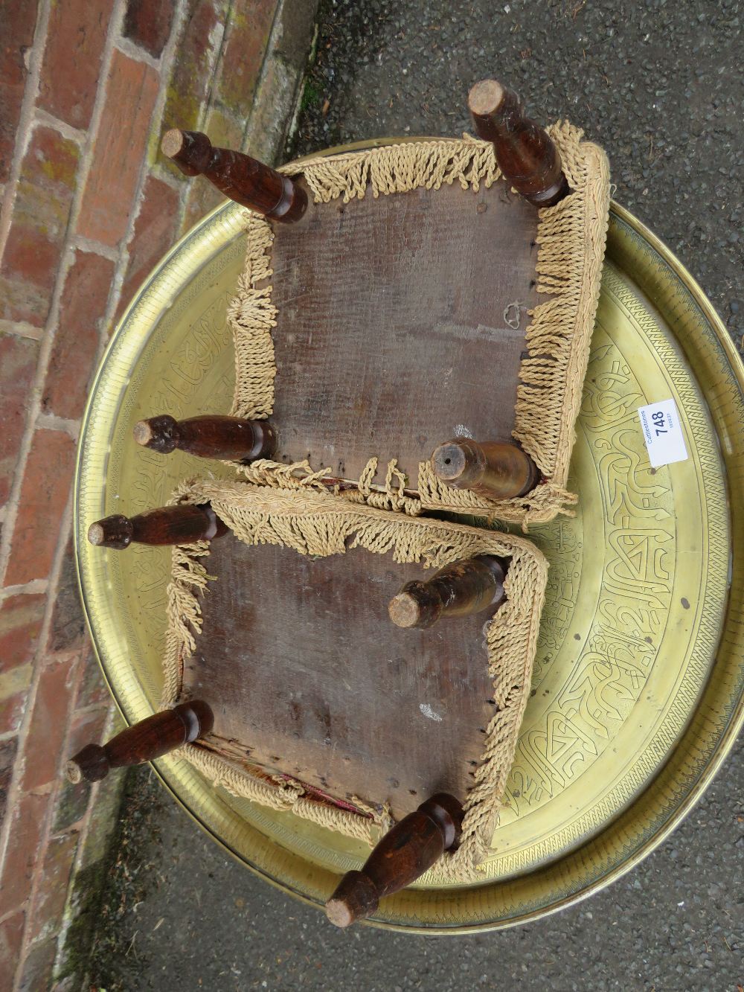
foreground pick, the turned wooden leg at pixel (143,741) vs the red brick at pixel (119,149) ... turned wooden leg
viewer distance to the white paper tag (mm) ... 769
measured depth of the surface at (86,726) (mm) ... 1326
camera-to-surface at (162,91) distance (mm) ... 1161
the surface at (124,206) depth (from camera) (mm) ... 1163
